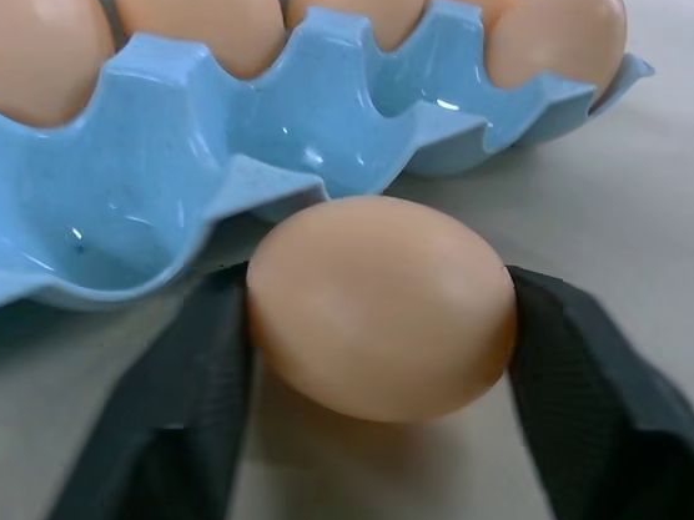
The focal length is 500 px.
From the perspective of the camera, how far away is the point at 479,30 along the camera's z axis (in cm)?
15.7

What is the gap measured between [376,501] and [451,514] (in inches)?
0.56

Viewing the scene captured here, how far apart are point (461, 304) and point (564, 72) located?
0.111 m

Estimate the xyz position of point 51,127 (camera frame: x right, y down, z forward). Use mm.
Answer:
(-69, -31, 112)

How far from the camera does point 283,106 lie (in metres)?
0.139

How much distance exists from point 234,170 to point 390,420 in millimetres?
59

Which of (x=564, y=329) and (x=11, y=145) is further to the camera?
(x=11, y=145)

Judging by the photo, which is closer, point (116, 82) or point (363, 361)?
point (363, 361)

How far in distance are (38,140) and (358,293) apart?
0.080 metres

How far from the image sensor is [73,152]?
0.109 m

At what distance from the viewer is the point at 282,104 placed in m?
0.138

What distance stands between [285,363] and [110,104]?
0.232 ft

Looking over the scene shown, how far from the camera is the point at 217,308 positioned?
77 millimetres

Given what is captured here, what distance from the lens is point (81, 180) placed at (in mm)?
112

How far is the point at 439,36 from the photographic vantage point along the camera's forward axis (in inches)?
6.14

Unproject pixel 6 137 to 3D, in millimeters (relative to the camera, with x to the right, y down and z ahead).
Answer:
(-71, -26, 100)

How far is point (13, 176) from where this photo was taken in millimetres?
102

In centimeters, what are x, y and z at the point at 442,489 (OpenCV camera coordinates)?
(1.8, 4.4, 9.5)

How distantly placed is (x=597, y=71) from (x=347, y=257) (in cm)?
12.3

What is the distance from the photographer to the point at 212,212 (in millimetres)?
92

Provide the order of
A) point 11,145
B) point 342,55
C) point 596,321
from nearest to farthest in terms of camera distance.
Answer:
point 596,321 → point 11,145 → point 342,55

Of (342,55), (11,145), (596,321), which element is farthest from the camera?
(342,55)

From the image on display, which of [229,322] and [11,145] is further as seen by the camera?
[11,145]
